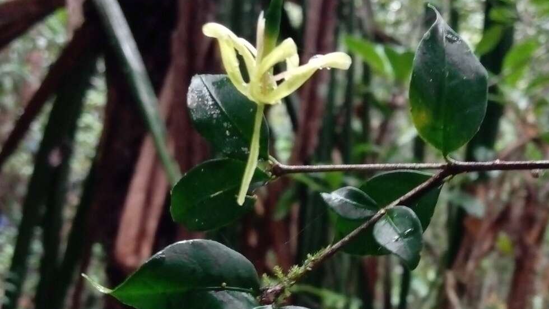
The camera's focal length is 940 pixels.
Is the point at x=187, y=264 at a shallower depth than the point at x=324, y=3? Yes
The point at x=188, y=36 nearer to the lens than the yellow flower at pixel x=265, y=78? No
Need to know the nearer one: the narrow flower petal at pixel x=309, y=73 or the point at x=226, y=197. Pretty sure it's the narrow flower petal at pixel x=309, y=73.
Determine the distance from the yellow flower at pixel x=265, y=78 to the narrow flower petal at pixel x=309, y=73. My estimate is 0.6 in.
